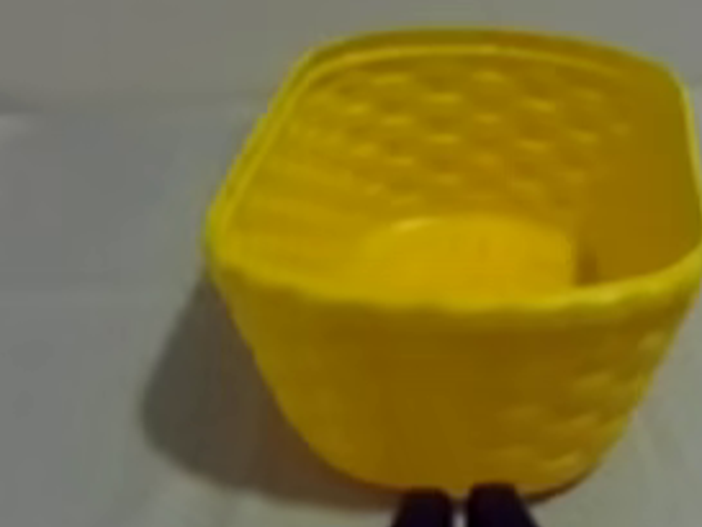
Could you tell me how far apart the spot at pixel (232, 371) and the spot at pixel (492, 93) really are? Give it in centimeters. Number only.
19.8
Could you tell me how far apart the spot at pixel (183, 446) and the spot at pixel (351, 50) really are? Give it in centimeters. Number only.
21.5
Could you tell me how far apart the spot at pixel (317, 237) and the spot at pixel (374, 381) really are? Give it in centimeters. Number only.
16.2
